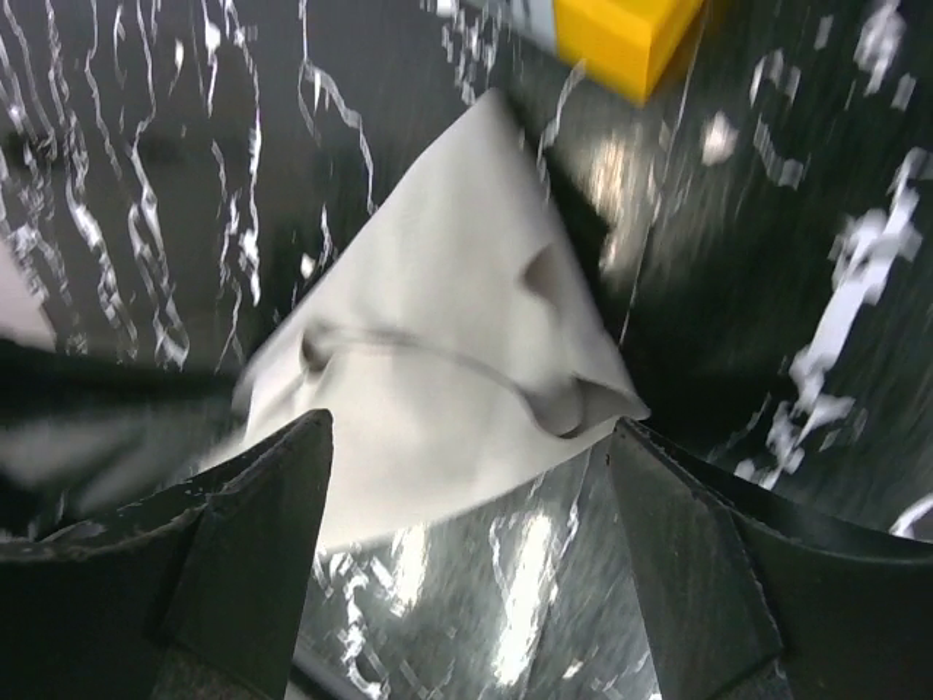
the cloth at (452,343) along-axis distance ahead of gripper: 2.9 cm
